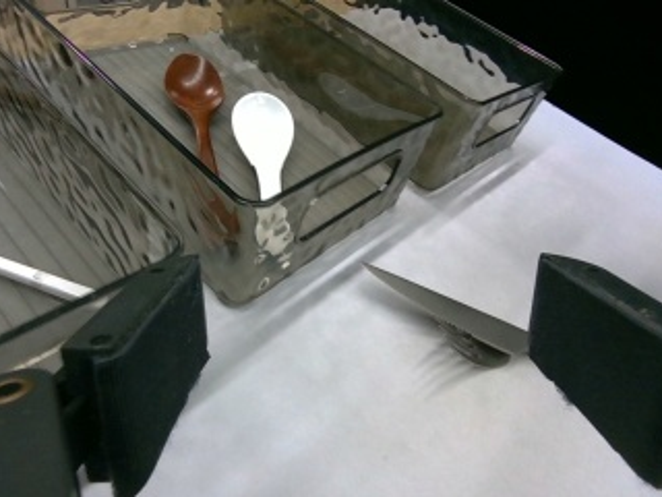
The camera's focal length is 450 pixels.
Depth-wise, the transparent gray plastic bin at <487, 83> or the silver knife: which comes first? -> the silver knife
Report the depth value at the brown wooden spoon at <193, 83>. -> 315 mm
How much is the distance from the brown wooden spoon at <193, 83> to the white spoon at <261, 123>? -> 59 mm
